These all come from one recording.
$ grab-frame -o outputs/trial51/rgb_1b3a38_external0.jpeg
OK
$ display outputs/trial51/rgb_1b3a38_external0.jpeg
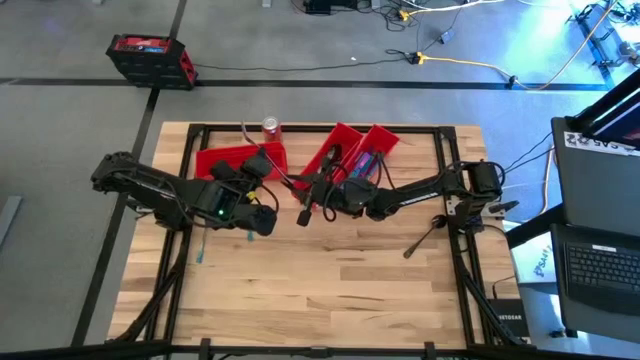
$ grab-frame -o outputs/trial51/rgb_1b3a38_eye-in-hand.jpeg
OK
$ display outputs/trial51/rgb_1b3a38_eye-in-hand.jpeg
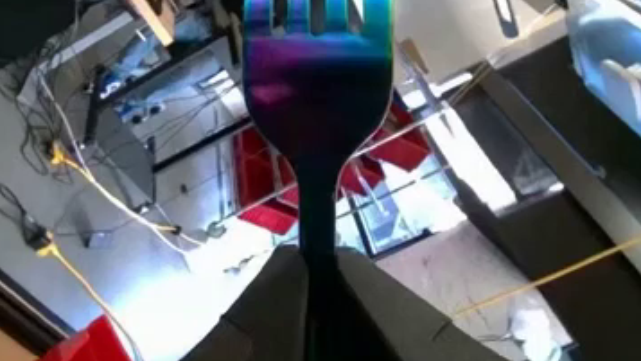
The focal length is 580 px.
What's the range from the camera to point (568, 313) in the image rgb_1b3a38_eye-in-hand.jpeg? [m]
approx. 3.19 meters

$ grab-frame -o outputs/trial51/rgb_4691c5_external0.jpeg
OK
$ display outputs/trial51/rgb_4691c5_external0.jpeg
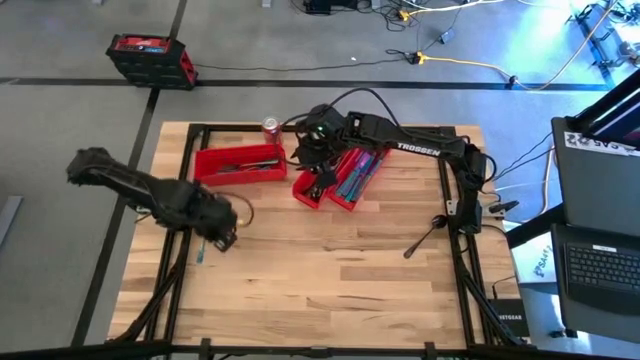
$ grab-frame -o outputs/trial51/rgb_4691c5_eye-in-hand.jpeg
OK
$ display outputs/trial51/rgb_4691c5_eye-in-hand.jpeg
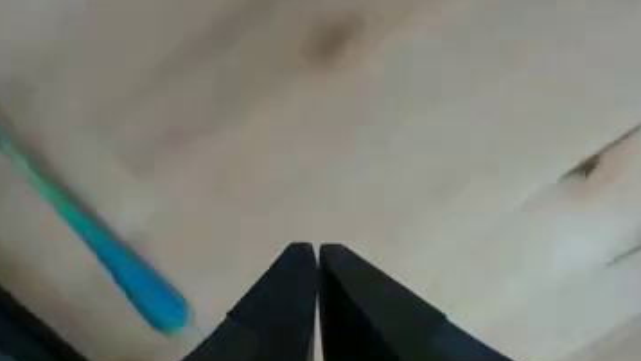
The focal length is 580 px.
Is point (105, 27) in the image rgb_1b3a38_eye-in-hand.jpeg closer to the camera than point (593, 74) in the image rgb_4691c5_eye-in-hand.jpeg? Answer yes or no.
no

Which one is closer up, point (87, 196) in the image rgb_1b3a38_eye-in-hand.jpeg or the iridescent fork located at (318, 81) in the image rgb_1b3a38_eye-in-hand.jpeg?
the iridescent fork located at (318, 81) in the image rgb_1b3a38_eye-in-hand.jpeg

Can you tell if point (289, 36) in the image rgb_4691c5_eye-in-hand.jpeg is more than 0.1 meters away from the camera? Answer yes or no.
yes

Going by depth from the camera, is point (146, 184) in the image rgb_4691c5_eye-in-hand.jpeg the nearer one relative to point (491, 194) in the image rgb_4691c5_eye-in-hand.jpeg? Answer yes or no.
yes

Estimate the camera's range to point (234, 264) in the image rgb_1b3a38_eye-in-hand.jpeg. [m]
approx. 3.80 meters

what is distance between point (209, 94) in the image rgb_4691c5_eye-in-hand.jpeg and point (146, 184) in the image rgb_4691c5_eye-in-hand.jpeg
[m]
approx. 0.04 meters

